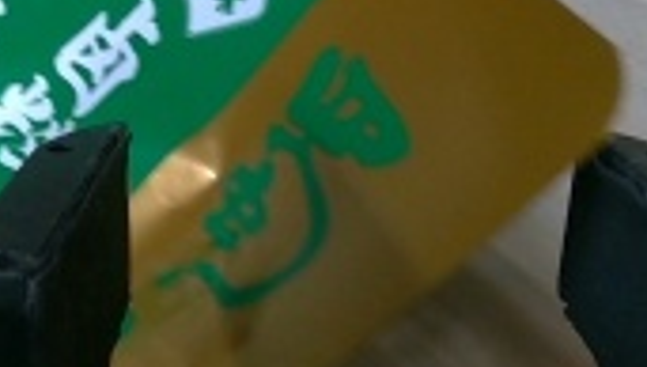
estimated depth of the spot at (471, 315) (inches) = 6.0
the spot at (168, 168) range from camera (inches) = 5.6
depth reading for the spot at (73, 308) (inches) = 3.0
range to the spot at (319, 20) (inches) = 5.3
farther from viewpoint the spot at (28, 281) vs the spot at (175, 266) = spot at (175, 266)
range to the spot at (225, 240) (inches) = 5.4
